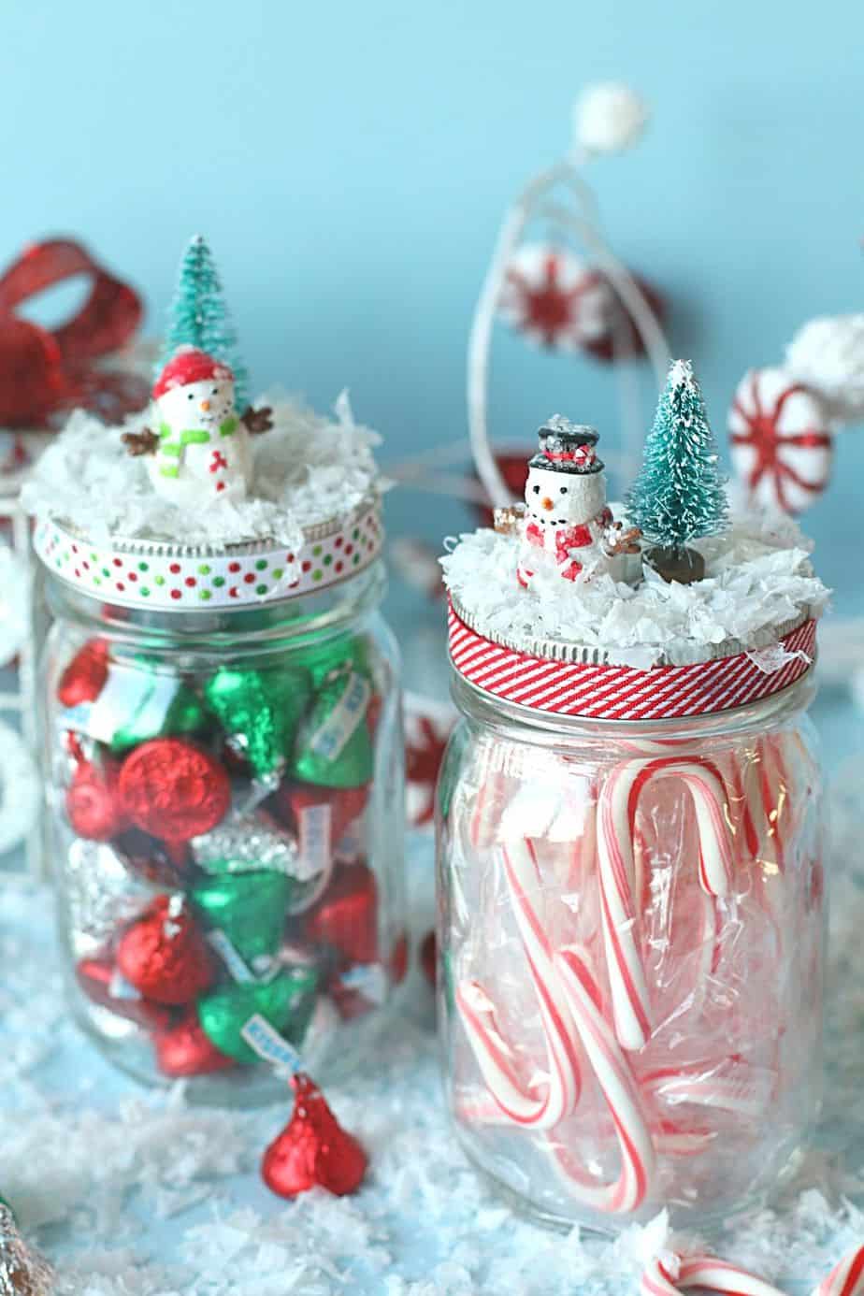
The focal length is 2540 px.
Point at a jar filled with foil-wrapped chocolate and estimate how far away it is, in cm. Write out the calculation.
Pixel: (228, 798)
Edge pixels: (212, 548), (244, 1098)
Apparent span = √((244 - 212)² + (1098 - 548)²) = 551 px
True span ≈ 12.5 cm
Depth = focal length · true span / apparent span = 2540 · 12.5 / 551 = 57.6 cm
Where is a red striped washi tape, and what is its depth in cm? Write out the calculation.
Pixel: (624, 681)
Edge pixels: (454, 668), (799, 678)
Apparent span = √((799 - 454)² + (678 - 668)²) = 345 px
True span ≈ 6.8 cm
Depth = focal length · true span / apparent span = 2540 · 6.8 / 345 = 50.1 cm
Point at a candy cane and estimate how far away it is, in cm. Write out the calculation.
Pixel: (624, 876)
Edge pixels: (621, 1043), (672, 757)
Apparent span = √((672 - 621)² + (1043 - 757)²) = 291 px
True span ≈ 5.9 cm
Depth = focal length · true span / apparent span = 2540 · 5.9 / 291 = 51.5 cm
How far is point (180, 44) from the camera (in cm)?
75.3
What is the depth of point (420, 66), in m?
0.753
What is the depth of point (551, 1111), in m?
0.533
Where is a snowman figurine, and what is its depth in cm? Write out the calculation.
Pixel: (570, 510)
Edge pixels: (557, 415), (581, 577)
Apparent span = √((581 - 557)² + (577 - 415)²) = 164 px
True span ≈ 3.3 cm
Depth = focal length · true span / apparent span = 2540 · 3.3 / 164 = 51.1 cm
